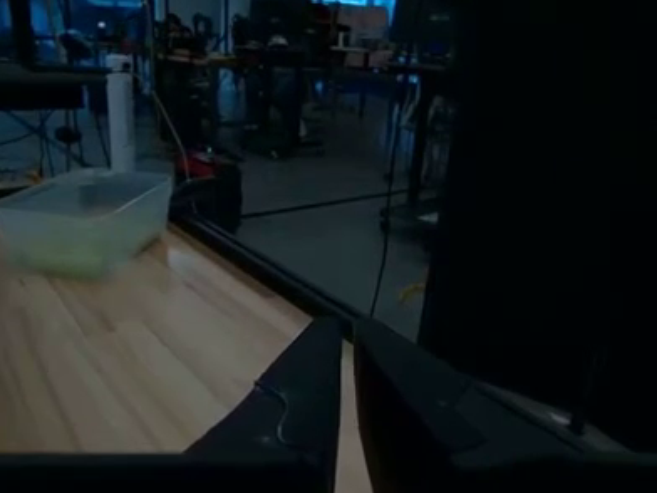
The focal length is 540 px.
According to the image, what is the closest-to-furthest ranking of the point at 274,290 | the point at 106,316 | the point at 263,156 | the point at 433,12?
the point at 106,316 < the point at 274,290 < the point at 433,12 < the point at 263,156

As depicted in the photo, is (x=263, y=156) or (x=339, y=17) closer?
(x=339, y=17)

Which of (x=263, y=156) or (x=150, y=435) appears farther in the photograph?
(x=263, y=156)

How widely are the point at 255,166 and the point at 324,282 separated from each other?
7.219 feet

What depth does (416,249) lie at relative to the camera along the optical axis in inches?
119.12

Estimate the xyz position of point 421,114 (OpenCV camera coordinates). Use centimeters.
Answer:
(56.3, -80.5, 336.8)

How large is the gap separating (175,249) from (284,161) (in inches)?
163.03

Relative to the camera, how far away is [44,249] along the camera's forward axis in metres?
0.514

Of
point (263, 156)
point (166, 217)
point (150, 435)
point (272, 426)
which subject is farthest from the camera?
point (263, 156)

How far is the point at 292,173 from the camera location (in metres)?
4.396

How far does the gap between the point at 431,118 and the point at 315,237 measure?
109.9cm

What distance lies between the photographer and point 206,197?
72.9 centimetres

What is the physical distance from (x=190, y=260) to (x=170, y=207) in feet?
0.436

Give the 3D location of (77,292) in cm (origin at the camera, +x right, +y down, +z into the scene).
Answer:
(-23.6, 4.3, 49.3)

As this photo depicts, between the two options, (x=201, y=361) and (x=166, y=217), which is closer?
(x=201, y=361)

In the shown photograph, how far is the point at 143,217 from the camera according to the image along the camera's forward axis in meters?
0.587

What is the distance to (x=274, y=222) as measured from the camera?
3.291 m

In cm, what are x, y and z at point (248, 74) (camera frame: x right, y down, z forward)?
(-66.4, -142.0, 445.6)

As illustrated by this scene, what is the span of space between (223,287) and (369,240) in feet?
8.477

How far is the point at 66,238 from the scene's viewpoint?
50.6 centimetres

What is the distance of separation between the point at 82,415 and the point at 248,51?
4229 mm

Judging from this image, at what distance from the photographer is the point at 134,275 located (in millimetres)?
538

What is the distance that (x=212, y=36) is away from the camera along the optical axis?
168.29 inches
